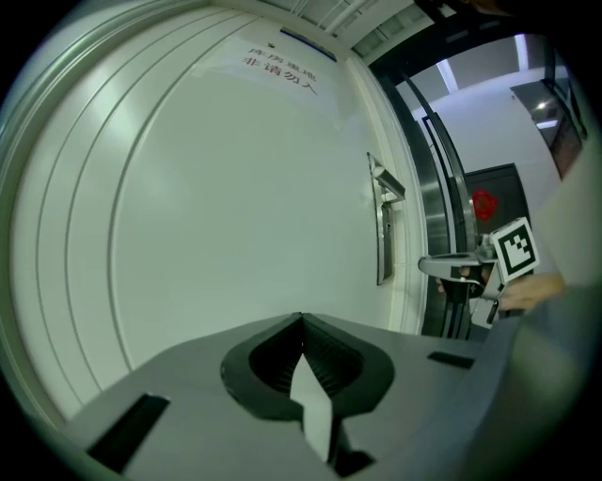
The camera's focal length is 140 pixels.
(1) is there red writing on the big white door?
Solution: Yes, there's red Chinese text near the top of it.
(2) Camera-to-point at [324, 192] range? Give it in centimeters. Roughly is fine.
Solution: It's roughly 23 cm from the lens.
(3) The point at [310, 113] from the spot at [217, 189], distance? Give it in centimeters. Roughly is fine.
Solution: I get 25 cm.
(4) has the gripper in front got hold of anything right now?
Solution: No, its jaws look empty and it isn't touching the door.
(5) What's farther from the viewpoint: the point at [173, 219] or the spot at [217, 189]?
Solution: The spot at [217, 189] is farther.
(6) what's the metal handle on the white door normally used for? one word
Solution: Opening
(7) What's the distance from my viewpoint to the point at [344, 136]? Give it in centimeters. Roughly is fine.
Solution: Around 28 cm.
